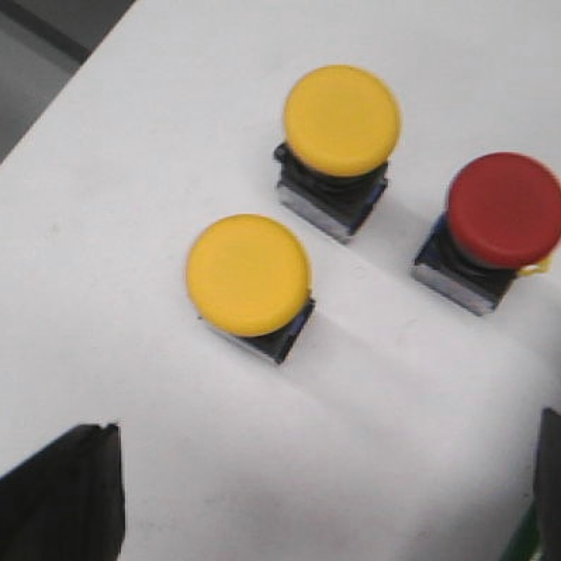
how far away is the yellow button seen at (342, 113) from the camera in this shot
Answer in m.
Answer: 0.222 m
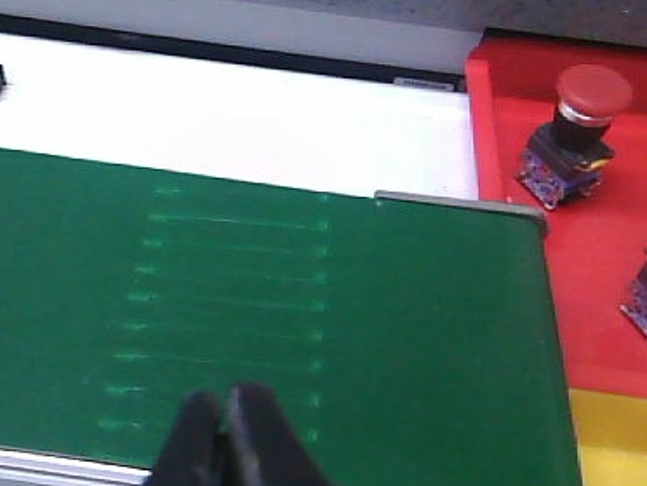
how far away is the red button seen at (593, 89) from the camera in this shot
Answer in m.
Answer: 0.442 m
